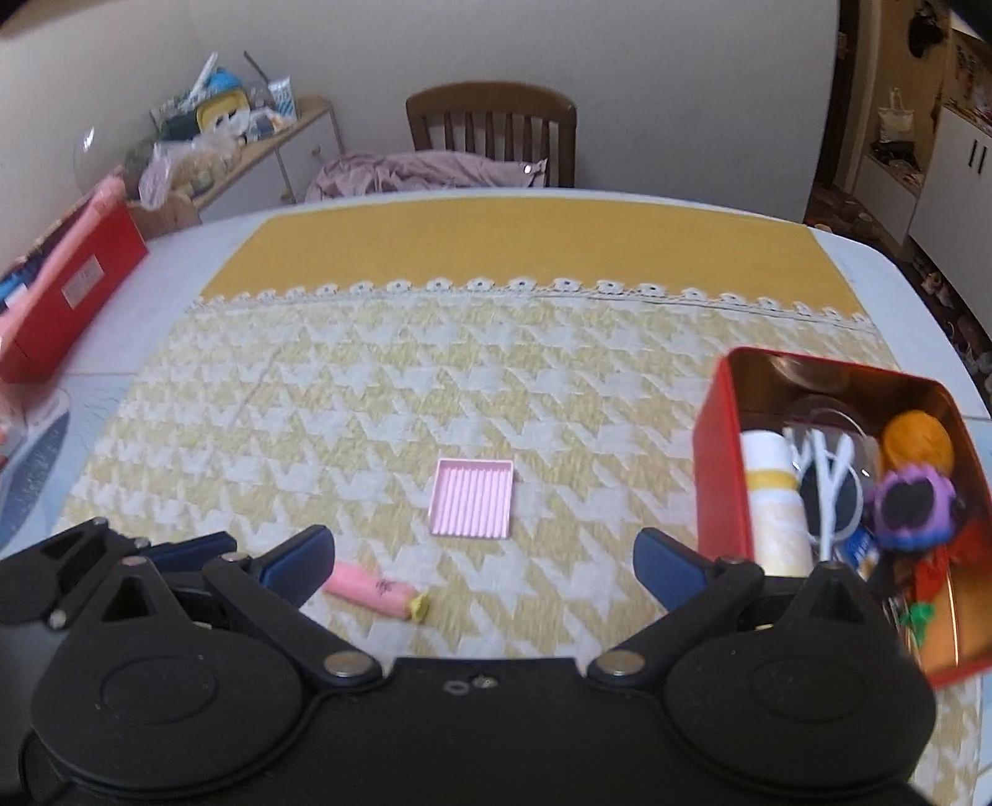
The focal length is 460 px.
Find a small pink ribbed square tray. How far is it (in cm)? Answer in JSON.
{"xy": [470, 502], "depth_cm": 24.6}
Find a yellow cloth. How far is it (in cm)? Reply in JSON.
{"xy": [539, 239], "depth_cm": 40.5}
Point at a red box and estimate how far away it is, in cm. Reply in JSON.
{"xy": [752, 393], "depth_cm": 24.0}
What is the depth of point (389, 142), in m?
1.032
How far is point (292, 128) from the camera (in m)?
0.816
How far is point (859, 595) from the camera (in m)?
0.062
